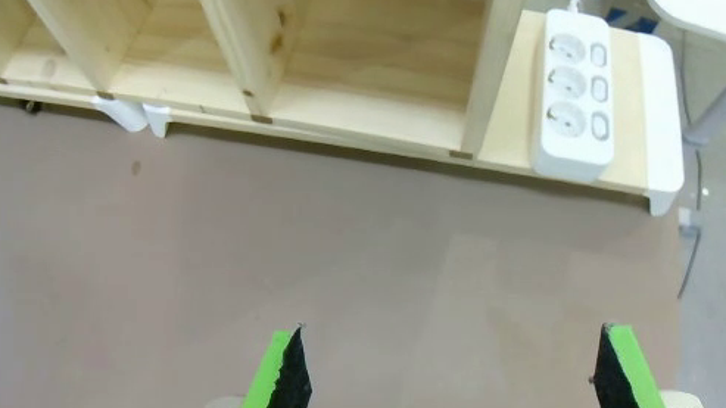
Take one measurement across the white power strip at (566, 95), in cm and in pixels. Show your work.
Real size ≈ 7.2 cm
Endpoints: (536, 94), (611, 98)
Size in pixels = √((611 − 536)² + (98 − 94)²) = 75 px
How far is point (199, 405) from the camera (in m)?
0.433
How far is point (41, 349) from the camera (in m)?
0.432
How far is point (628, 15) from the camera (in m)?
1.702
